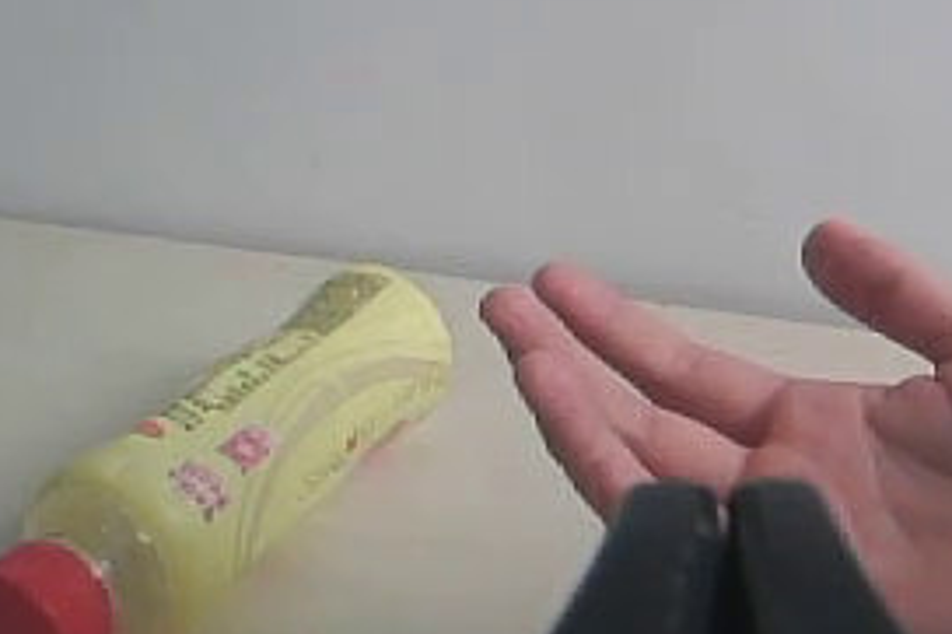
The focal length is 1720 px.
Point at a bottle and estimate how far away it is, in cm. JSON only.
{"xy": [152, 520], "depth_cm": 51.6}
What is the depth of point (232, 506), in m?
0.55
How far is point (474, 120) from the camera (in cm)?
76.0
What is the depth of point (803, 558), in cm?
10.3
